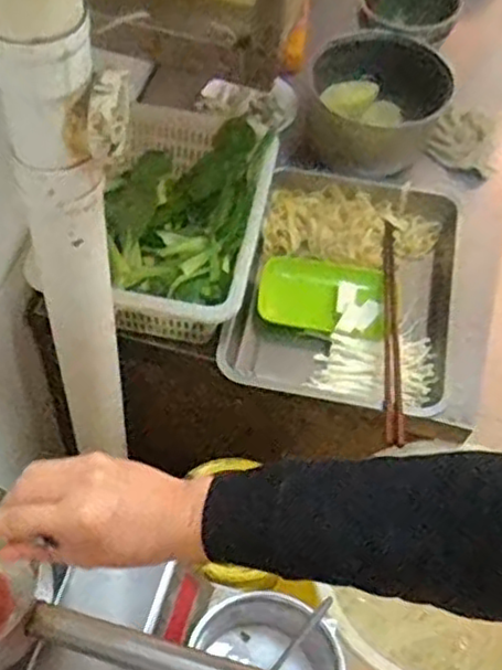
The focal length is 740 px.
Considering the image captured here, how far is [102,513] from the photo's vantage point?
43.6 centimetres

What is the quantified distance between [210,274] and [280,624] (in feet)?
1.57

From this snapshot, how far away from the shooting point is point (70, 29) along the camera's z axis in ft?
1.94

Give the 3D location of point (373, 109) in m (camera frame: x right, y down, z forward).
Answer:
(0.177, -0.317, 1.261)

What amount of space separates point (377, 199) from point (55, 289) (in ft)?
1.77

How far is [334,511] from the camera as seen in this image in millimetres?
455

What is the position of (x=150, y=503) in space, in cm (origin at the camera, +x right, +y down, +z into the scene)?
(-6.4, 11.0, 46.1)

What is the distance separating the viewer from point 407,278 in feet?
3.56

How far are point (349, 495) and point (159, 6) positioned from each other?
0.50m

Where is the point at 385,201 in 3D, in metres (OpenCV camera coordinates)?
(0.186, -0.173, 1.162)

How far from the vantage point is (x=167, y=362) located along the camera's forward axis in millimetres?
1034

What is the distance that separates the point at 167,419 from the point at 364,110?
1.846 feet

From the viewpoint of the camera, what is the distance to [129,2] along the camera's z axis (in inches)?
29.44

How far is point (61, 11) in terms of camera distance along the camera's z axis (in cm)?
57.9

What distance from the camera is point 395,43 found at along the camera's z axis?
48.94 inches

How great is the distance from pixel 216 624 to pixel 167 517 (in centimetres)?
36.5

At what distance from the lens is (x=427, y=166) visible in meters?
1.25
